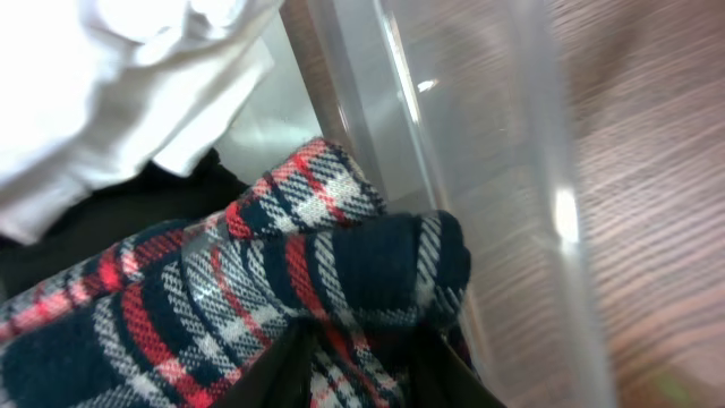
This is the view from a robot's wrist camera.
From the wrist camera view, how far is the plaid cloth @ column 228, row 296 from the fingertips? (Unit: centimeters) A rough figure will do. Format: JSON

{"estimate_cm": 3}

